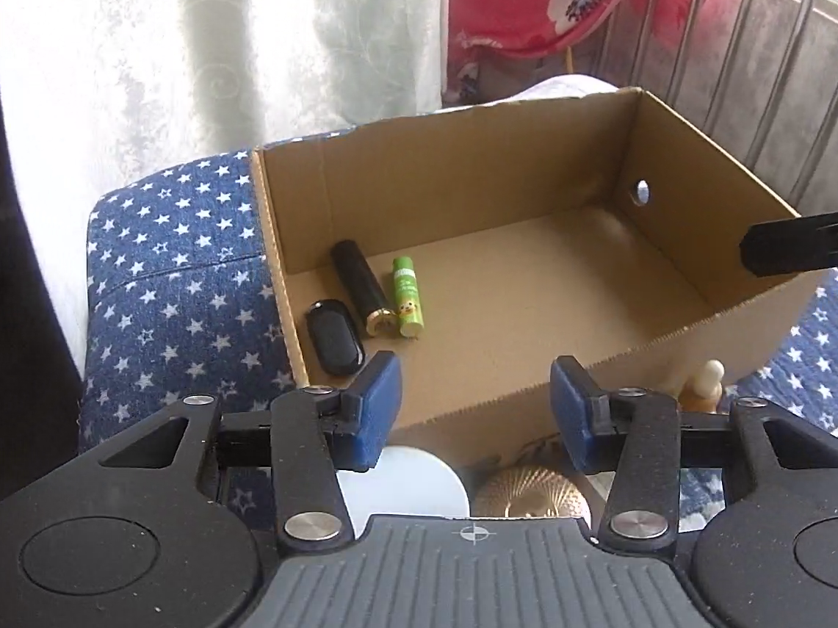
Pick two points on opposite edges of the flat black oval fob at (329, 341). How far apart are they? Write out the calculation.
True size: about 2.9 cm
Opposite edges: (314, 347), (358, 332)
Apparent size = sqrt((358 - 314)^2 + (347 - 332)^2) = 46 px
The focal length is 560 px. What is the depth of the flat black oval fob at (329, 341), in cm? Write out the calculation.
Depth = focal length * true size / apparent size = 560 * 2.9 / 46 = 35.3 cm
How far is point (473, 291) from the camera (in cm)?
39.2
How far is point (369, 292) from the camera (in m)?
0.355
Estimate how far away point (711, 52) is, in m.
1.196
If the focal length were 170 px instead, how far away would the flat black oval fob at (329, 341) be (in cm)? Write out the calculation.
Depth = focal length * true size / apparent size = 170 * 2.9 / 46 = 10.7 cm
